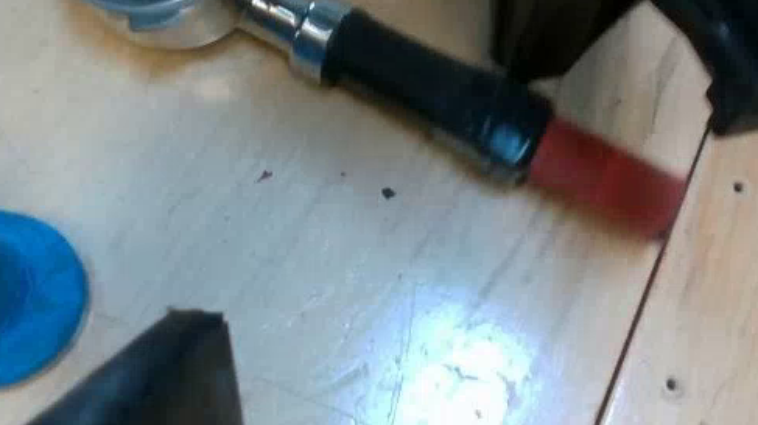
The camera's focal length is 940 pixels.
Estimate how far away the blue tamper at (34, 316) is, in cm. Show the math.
True size ≈ 4.4 cm
Endpoints: (34, 218), (34, 375)
Apparent size = 375 - 218 = 157 px
Depth = focal length · true size / apparent size = 940 · 4.4 / 157 = 26.3 cm
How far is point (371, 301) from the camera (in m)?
0.288
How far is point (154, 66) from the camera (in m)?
0.304
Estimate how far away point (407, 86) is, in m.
0.289
